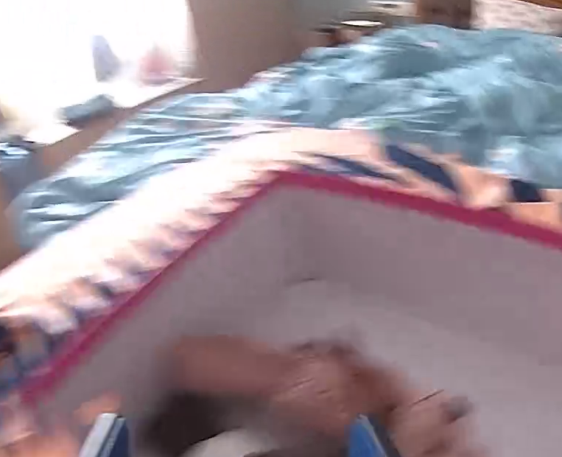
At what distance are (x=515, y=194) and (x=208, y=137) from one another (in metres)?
0.771

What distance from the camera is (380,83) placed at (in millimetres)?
1265

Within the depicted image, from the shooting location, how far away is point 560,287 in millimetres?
242

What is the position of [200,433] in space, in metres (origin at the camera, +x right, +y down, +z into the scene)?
(-0.048, 0.123, 0.251)

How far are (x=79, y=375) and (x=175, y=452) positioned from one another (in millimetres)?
79

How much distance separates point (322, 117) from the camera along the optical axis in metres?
1.093

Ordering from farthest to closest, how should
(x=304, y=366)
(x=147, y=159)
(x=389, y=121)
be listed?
1. (x=147, y=159)
2. (x=389, y=121)
3. (x=304, y=366)

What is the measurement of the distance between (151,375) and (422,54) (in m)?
1.608

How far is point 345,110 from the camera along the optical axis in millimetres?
1093

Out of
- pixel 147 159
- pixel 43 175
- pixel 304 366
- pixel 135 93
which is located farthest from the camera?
pixel 135 93

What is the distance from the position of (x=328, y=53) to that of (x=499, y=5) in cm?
83.1

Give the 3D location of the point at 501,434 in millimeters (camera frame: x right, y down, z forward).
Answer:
(140, 119, 235)

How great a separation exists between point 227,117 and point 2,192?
1.336 meters

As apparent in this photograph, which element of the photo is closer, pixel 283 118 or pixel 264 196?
pixel 264 196

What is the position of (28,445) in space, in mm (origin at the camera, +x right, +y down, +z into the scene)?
(-192, 159, 275)

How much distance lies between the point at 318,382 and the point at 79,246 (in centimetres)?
39.4

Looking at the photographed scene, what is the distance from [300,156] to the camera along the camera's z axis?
62.6 cm

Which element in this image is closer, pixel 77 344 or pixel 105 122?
pixel 77 344

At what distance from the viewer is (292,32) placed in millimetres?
2827

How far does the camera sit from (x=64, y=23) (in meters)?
2.084

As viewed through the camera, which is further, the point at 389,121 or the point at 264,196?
the point at 389,121

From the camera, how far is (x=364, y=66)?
57.29 inches

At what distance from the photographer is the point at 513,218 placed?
24.8 centimetres
